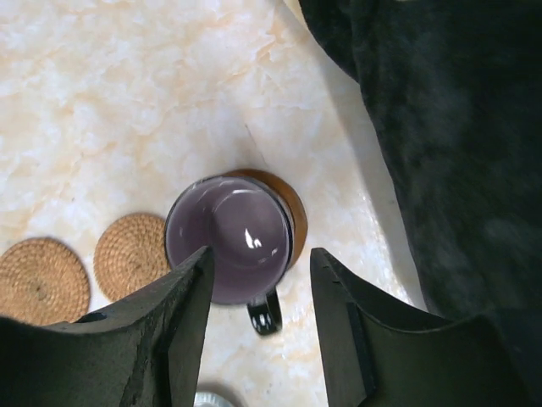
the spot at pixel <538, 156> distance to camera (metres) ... 0.130
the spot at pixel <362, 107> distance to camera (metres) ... 0.300
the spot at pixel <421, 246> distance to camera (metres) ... 0.242
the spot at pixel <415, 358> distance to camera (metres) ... 0.051
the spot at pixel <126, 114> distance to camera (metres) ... 0.323
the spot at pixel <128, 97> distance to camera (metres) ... 0.322
